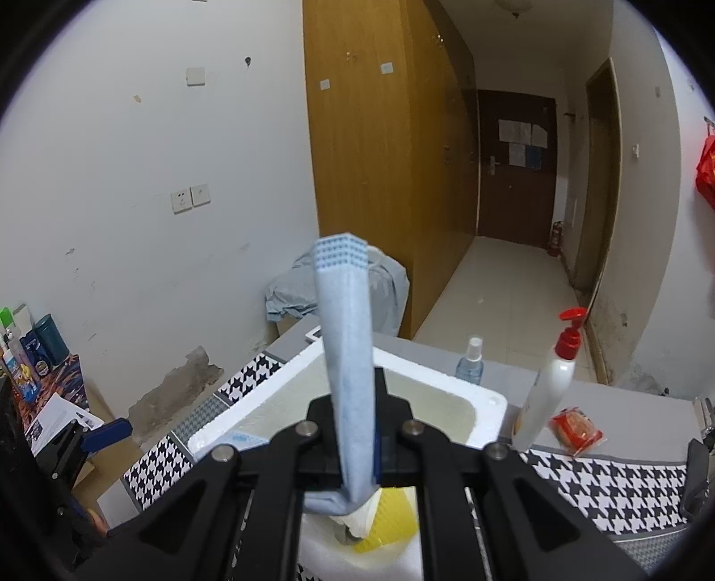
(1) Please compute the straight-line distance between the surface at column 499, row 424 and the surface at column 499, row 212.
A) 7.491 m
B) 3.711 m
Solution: B
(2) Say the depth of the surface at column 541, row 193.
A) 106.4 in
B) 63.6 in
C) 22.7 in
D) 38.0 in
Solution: A
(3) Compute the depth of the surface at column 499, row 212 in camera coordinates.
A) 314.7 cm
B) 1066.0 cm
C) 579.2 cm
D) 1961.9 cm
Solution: A
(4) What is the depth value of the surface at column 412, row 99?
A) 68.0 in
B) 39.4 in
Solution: B
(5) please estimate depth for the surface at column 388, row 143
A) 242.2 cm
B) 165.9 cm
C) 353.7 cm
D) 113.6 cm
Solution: D
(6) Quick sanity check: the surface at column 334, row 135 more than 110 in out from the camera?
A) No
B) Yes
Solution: A
